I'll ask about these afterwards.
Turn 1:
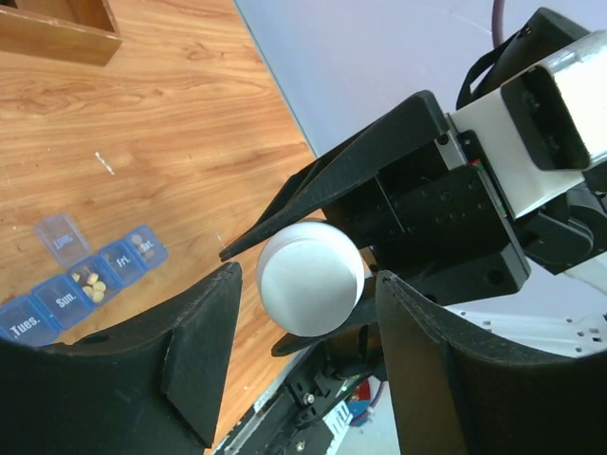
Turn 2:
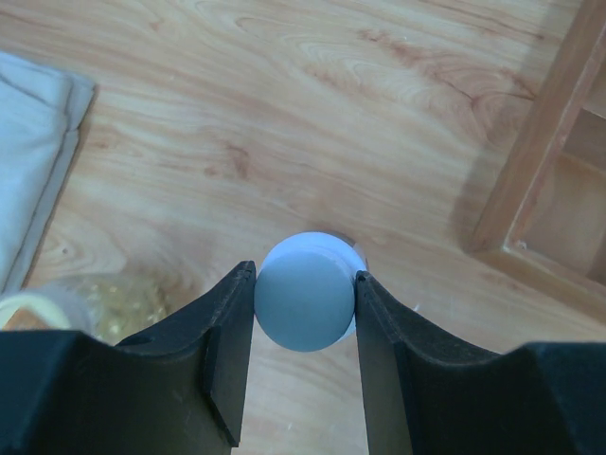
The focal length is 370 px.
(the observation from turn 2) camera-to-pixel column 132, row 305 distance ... 0.182 m
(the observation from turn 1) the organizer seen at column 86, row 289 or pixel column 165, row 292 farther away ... pixel column 165, row 292
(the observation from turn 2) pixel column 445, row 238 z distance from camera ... 0.231 m
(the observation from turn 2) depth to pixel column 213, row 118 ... 0.242 m
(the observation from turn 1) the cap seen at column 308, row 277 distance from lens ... 0.149 m
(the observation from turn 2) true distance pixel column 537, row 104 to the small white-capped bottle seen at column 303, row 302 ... 0.205 m
